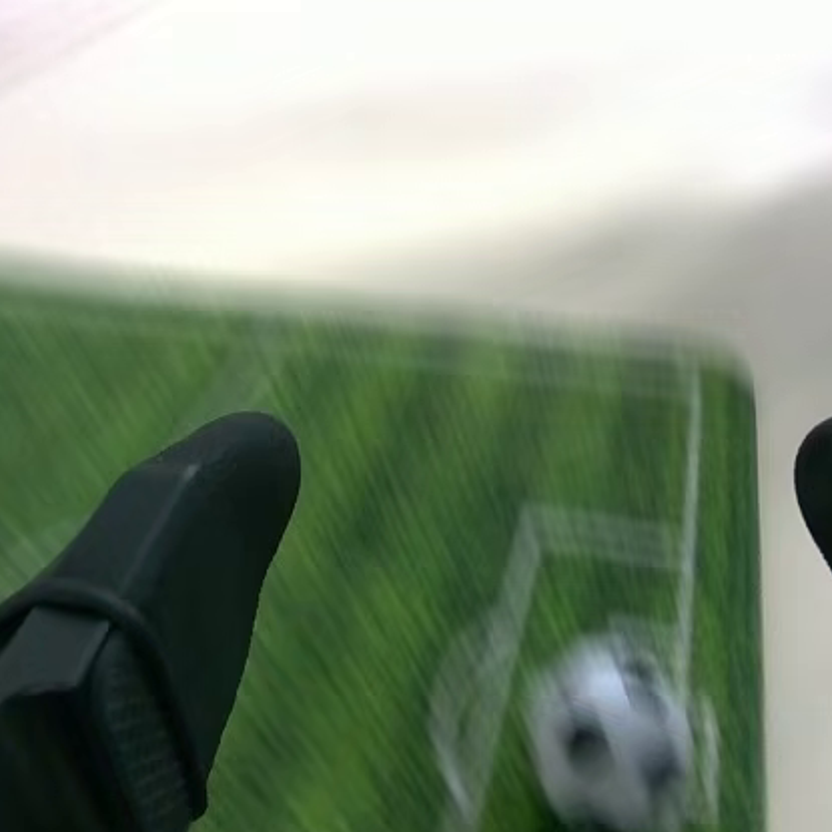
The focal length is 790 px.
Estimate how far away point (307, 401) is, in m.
0.196
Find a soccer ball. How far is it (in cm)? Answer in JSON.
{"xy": [610, 738], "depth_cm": 12.5}
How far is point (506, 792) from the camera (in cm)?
12.1
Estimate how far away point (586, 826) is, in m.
0.117
